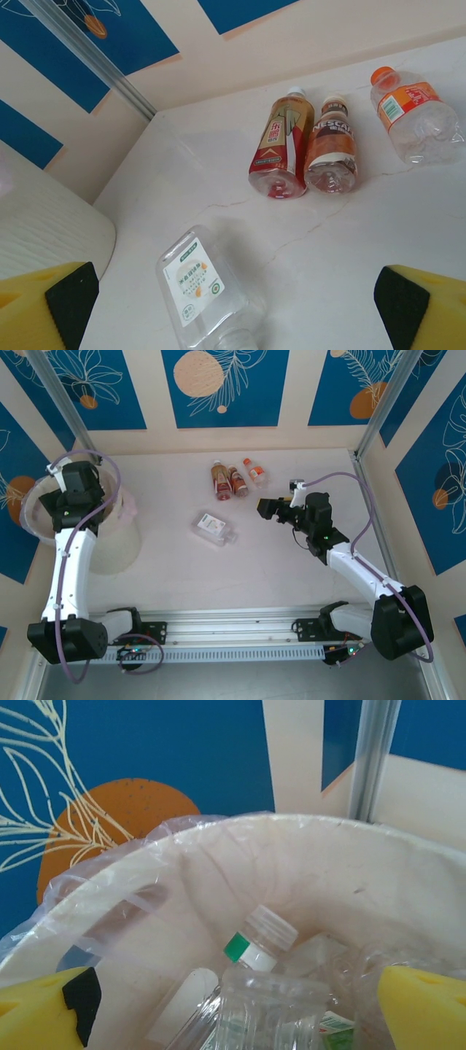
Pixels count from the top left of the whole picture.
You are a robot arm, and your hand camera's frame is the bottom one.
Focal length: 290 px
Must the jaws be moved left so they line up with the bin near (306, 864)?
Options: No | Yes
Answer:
No
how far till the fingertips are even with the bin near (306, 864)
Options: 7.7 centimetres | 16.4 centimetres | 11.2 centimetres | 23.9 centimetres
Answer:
11.2 centimetres
